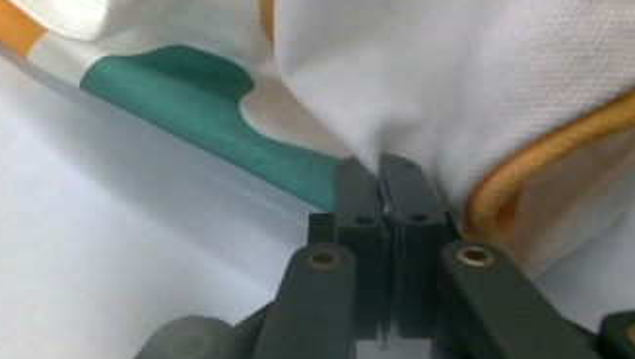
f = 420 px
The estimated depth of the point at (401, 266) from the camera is 7.8cm.
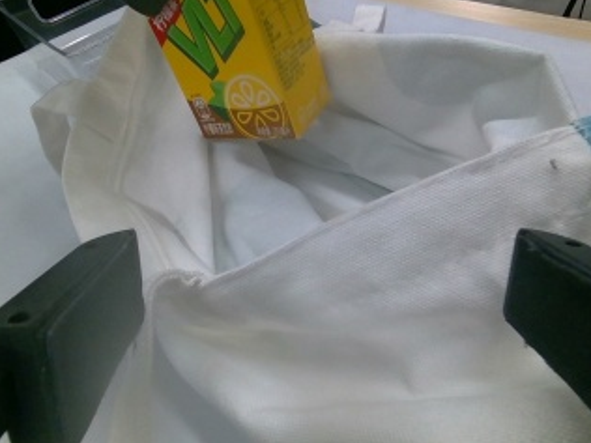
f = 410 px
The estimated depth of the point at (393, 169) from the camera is 24.5cm.
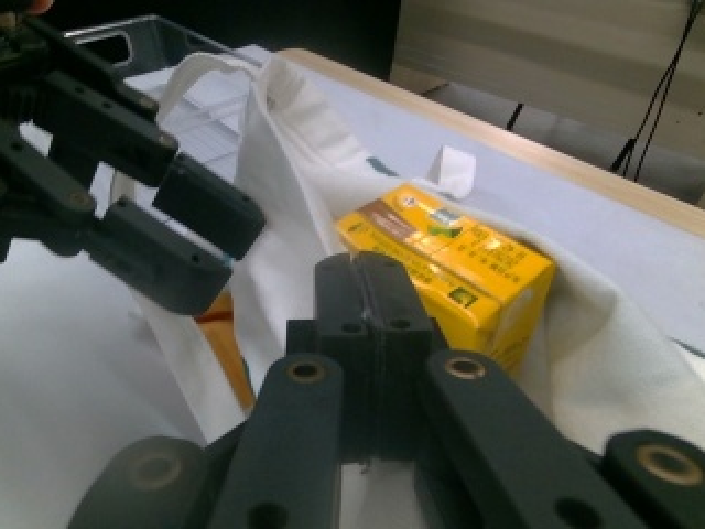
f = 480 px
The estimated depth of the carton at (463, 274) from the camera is 14.8cm.
